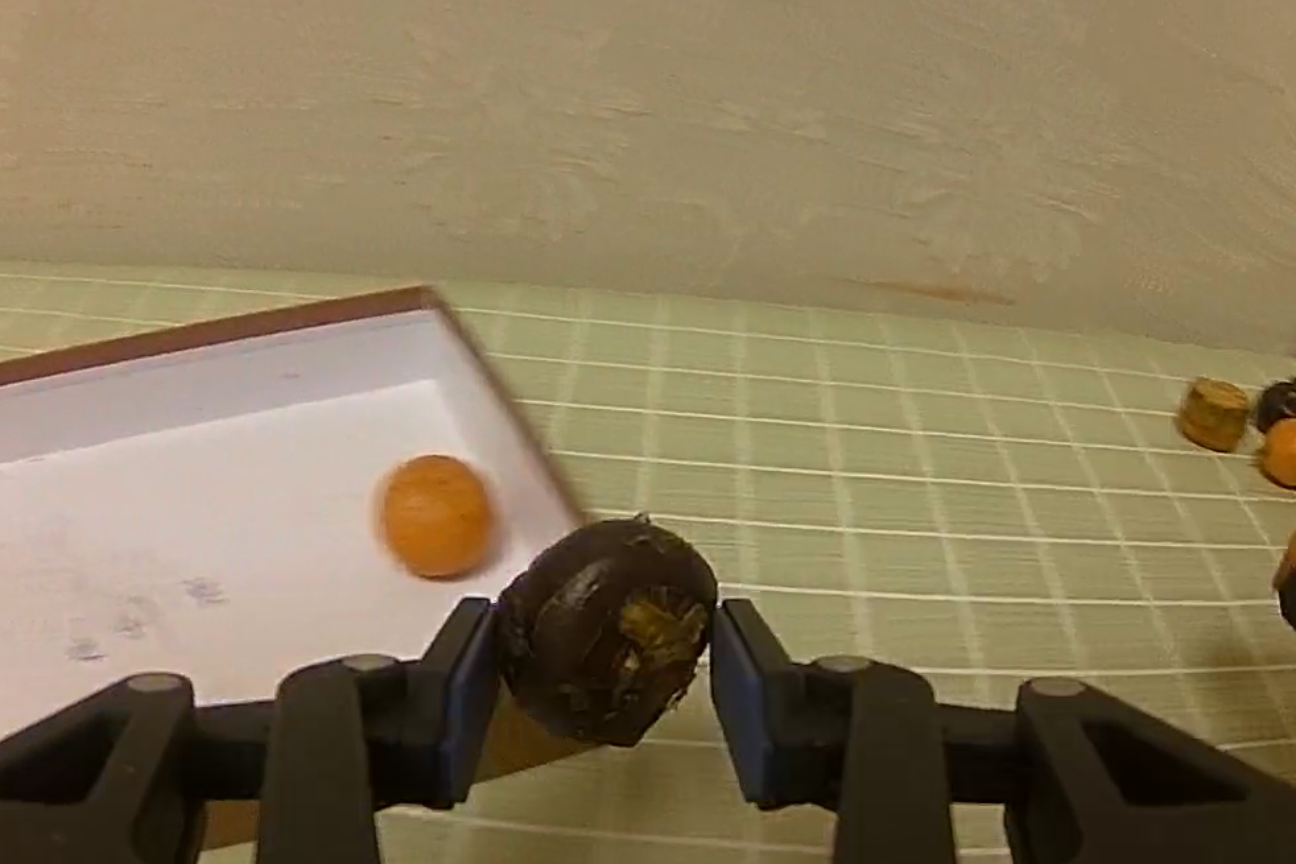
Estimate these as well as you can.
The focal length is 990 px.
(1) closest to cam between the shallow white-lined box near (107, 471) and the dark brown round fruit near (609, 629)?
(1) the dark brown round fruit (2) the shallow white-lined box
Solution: (1) the dark brown round fruit
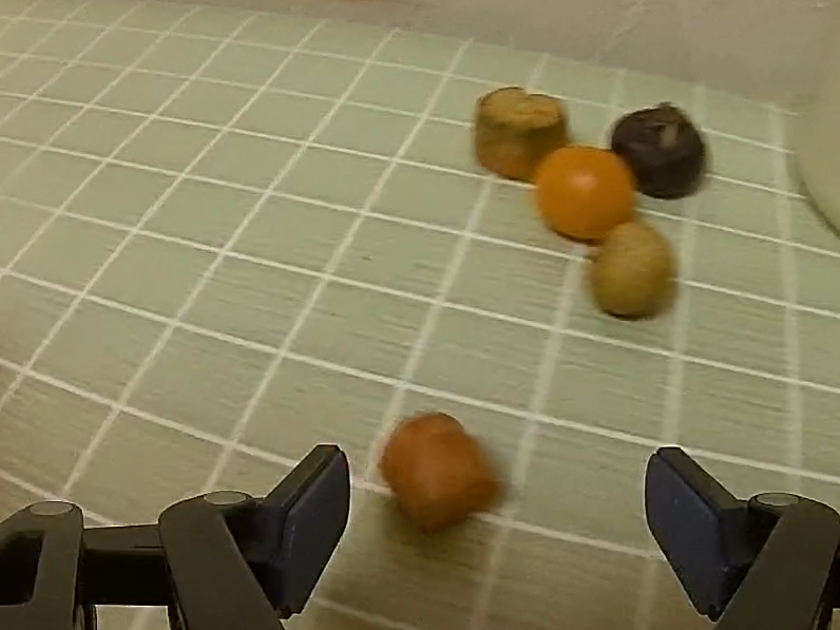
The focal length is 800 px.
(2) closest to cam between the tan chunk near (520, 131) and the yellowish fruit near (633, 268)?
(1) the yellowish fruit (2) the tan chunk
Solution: (1) the yellowish fruit
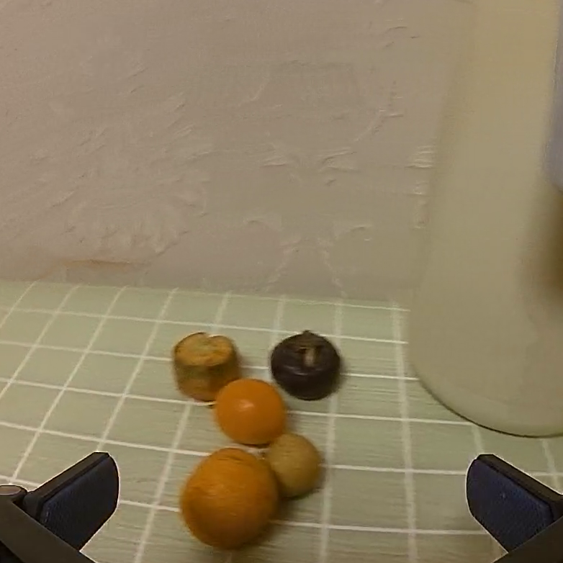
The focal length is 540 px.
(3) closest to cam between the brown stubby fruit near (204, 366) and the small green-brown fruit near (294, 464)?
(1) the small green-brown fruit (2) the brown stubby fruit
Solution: (1) the small green-brown fruit
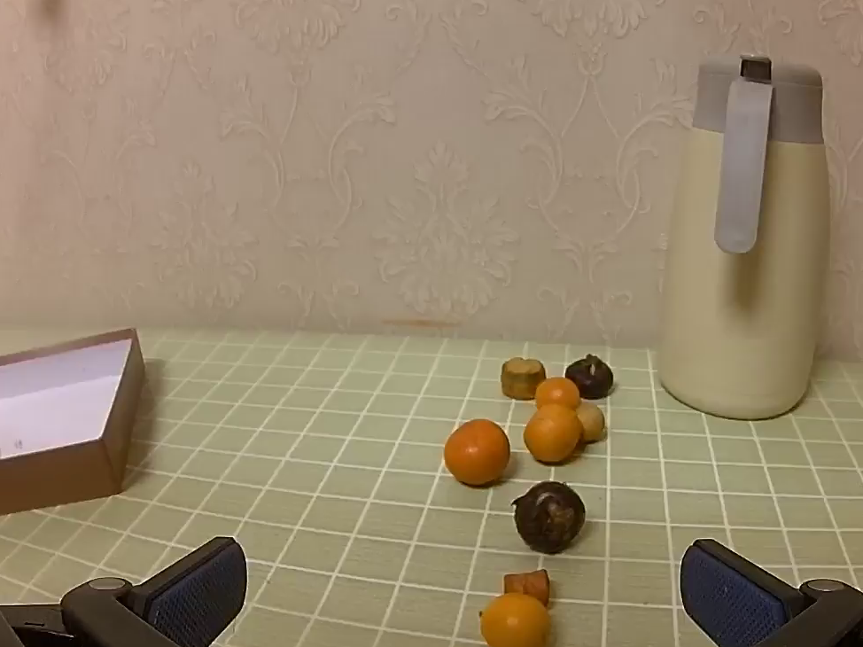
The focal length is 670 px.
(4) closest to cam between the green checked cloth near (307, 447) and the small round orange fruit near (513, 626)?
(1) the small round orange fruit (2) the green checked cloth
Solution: (1) the small round orange fruit
